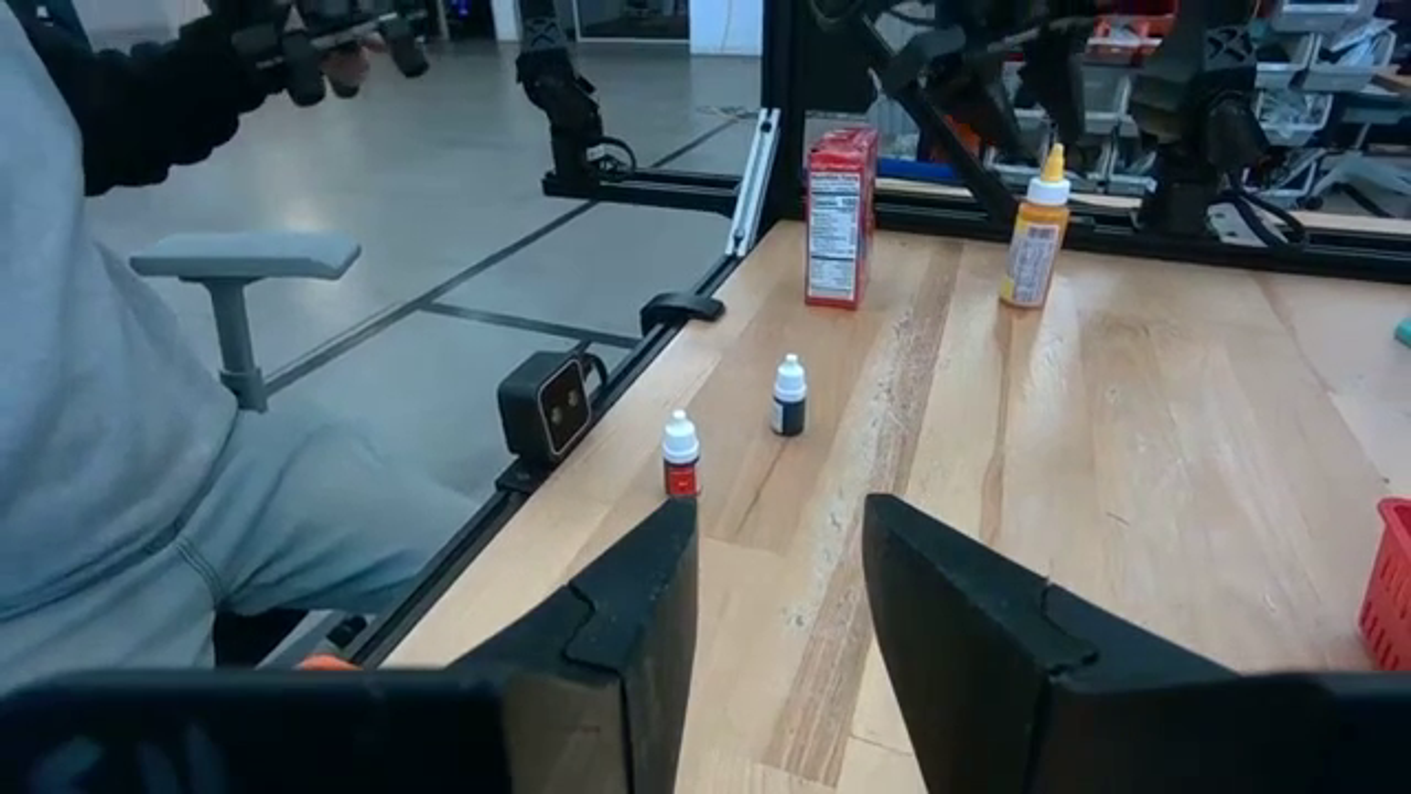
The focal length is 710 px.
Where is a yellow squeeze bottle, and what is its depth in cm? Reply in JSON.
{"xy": [1041, 223], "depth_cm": 51.8}
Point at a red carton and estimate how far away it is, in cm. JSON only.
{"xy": [845, 151], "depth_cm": 50.0}
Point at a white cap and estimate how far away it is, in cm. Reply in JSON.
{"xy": [677, 440], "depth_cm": 35.6}
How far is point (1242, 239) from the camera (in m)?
0.611
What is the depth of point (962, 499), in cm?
36.8
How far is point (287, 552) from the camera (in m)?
0.721
